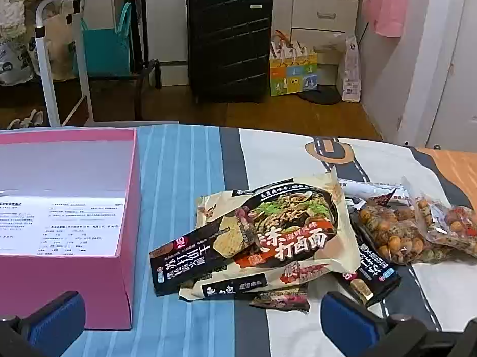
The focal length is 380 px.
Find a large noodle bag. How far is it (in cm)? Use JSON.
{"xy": [306, 239], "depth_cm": 33.0}
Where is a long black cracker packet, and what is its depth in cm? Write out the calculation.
Position in the image: (209, 246)
Edges: (152, 276), (252, 227)
Span in the image = sqrt((252 - 152)**2 + (276 - 227)**2) = 111 px
Real span ~ 10.6 cm
Distance from the camera = focal length * real span / span in the image = 380 * 10.6 / 111 = 36.3 cm
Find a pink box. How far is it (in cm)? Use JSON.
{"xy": [73, 161], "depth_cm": 42.9}
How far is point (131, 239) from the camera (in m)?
0.35
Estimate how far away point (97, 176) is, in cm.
44.2
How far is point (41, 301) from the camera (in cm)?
29.9
